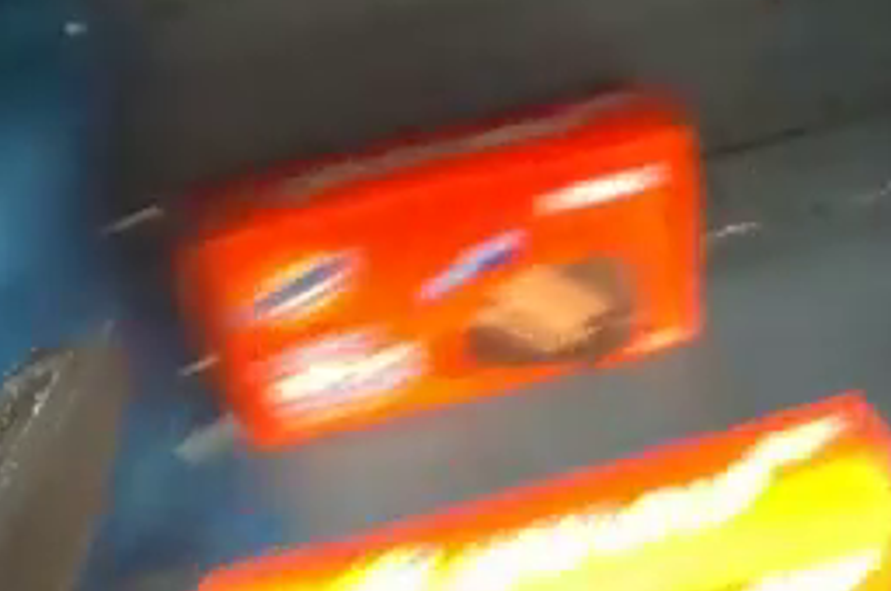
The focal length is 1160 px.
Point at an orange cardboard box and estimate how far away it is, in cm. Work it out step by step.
Position in the image: (426, 272)
Edges: (195, 328), (699, 204)
Size in pixels = √((699 - 195)² + (328 - 204)²) = 519 px
Real size ≈ 18.9 cm
Depth = focal length × real size / size in pixels = 1160 × 18.9 / 519 = 42.2 cm
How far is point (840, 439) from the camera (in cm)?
28.2
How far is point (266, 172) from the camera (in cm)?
41.5
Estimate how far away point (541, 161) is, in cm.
39.4
